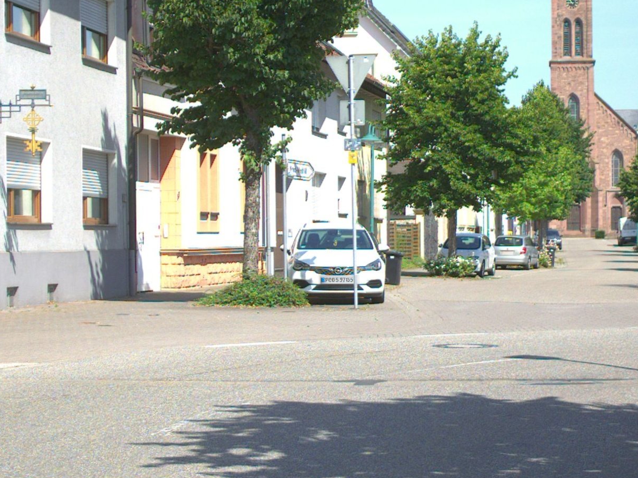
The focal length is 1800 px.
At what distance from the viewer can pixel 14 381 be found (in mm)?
16901

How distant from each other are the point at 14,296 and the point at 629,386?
1443 centimetres

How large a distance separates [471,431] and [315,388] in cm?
363

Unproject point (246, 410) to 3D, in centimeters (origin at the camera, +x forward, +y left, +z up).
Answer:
(1445, 58, -137)

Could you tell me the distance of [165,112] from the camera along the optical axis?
37.3 metres

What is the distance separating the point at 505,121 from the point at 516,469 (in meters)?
51.0

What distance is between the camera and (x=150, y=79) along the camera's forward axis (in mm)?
36420

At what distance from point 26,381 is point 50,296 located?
13.5 m

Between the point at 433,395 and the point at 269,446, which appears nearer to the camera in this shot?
the point at 269,446

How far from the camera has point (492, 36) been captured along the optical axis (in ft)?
205

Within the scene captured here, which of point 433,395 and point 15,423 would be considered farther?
point 433,395

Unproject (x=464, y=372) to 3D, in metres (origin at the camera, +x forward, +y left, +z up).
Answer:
(17.83, -1.44, -1.31)

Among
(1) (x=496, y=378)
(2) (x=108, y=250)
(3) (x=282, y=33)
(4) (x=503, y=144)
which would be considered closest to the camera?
(1) (x=496, y=378)

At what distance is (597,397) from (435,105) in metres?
46.1

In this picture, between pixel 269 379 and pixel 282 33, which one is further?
pixel 282 33

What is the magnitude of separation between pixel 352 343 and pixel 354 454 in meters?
9.97

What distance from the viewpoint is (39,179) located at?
30.5 metres

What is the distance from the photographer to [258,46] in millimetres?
30332

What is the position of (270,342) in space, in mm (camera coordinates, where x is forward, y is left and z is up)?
(21859, 591, -1247)

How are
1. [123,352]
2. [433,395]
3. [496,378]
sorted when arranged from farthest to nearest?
[123,352]
[496,378]
[433,395]

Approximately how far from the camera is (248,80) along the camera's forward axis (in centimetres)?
3072

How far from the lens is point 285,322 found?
85.0 ft

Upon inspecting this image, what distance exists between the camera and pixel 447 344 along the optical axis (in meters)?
21.8
